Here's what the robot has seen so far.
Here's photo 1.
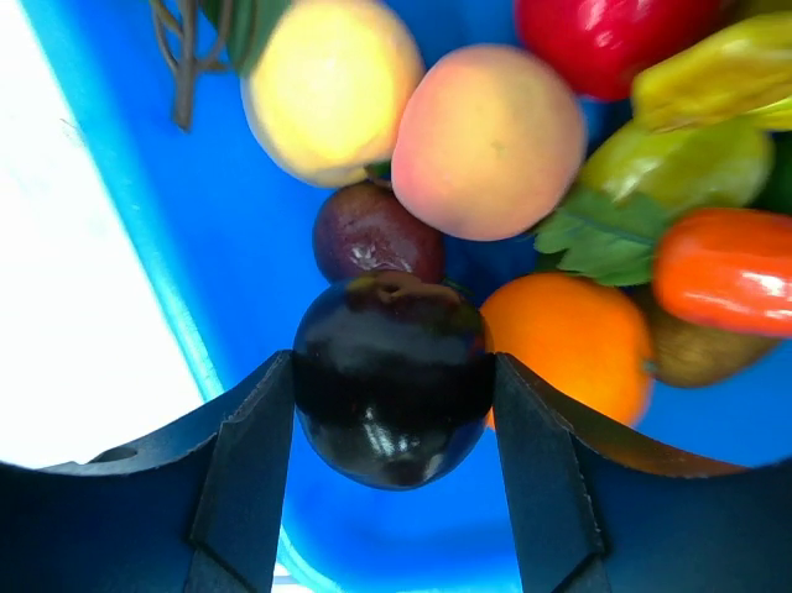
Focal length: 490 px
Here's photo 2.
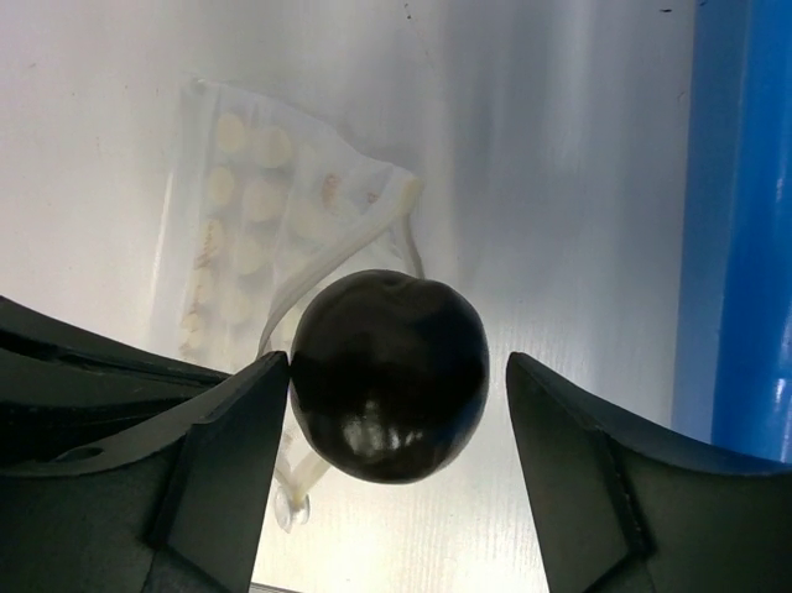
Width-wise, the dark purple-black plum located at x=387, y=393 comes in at 6.1 cm.
